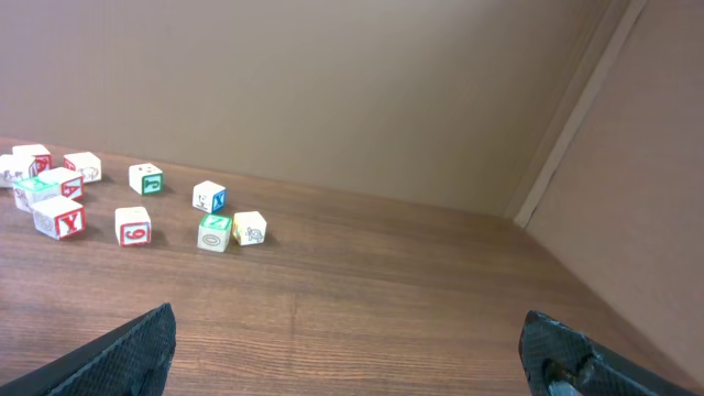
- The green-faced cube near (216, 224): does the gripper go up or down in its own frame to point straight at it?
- Move down.
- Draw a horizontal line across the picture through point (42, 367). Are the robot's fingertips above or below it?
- The robot's fingertips appear above point (42, 367) in the picture.
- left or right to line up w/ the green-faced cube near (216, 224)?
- I'd say left.
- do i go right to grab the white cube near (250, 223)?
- Nope
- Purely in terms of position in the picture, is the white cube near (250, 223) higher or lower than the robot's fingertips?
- The white cube near (250, 223) is higher in the picture.
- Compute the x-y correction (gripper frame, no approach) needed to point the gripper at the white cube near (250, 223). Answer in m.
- It's 0.12 m left and 0.14 m down in the gripper's frame.
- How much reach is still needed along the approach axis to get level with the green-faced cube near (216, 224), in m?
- Something like 0.28 m.
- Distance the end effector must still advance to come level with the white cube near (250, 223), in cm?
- Around 30 cm forward.
